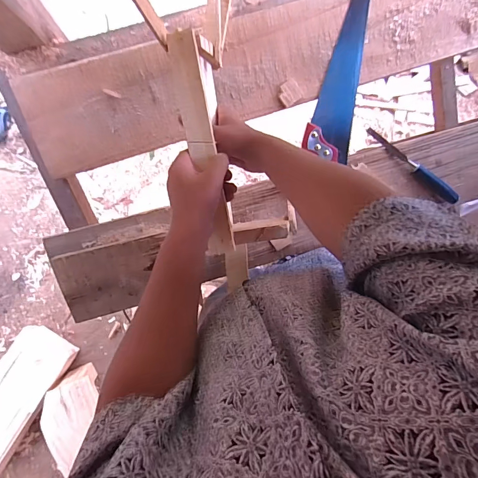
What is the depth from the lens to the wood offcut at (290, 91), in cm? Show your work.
Edges: (284, 81), (298, 103)
Real size parallel to the image plane ≈ 4.8 cm
Size in pixels = √((298 - 284)² + (103 - 81)²) = 26 px
Focal length ≈ 360 px
Distance from the camera = focal length · real size / size in pixels = 360 · 4.8 / 26 = 66.5 cm
